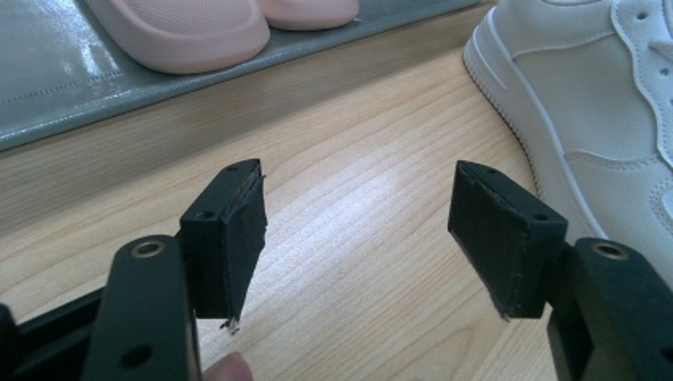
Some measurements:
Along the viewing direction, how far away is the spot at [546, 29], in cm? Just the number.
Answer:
21.4
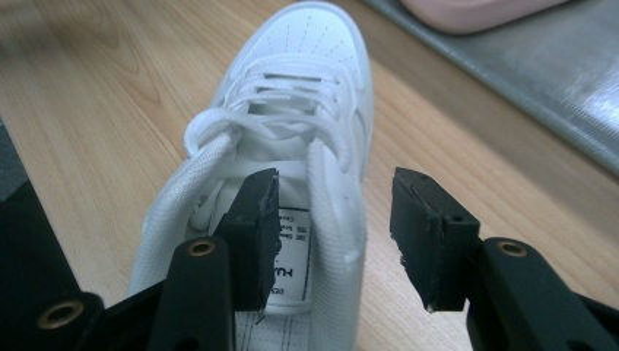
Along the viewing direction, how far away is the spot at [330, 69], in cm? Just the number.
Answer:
16.3
